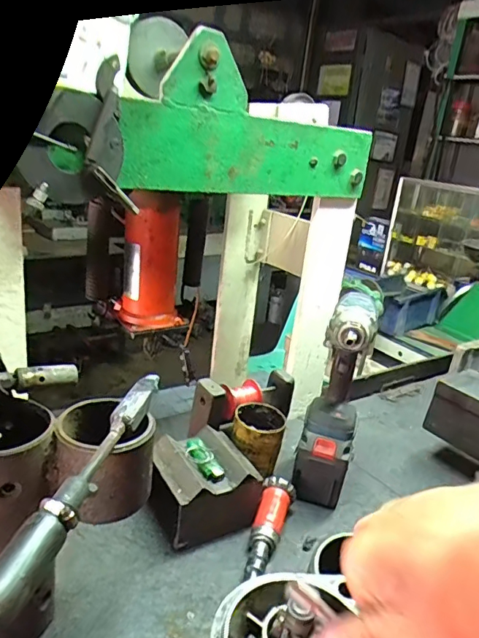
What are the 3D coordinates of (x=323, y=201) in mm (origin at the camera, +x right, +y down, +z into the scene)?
(165, -230, 962)

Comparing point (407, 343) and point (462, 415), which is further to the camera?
point (407, 343)

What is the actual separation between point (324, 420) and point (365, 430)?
27.0 centimetres

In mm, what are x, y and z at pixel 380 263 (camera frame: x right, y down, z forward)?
(641, -250, 2234)

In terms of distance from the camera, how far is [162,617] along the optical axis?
1.738 feet

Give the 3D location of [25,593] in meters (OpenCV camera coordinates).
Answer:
(-0.125, 0.160, 0.288)

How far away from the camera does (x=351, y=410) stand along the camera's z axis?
739mm

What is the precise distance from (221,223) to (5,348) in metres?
0.661

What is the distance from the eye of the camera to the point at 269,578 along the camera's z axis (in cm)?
35.1

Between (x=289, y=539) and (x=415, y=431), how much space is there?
1.439 ft

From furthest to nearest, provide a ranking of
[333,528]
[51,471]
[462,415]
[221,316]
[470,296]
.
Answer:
[470,296]
[221,316]
[462,415]
[333,528]
[51,471]

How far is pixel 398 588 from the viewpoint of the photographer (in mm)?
228

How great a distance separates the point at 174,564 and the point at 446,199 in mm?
2406

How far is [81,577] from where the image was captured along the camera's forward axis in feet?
1.847

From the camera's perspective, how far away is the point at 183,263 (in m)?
1.041

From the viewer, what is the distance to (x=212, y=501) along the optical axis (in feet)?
2.019

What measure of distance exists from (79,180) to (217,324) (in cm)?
74.1

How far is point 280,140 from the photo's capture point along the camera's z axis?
83.1cm

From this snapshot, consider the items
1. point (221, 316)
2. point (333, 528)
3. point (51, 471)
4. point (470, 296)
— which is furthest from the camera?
point (470, 296)

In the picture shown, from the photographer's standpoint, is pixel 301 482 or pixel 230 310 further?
pixel 230 310

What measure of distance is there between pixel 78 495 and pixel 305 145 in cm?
71.3

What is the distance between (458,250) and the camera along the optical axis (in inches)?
77.66

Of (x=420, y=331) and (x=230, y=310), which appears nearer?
(x=230, y=310)
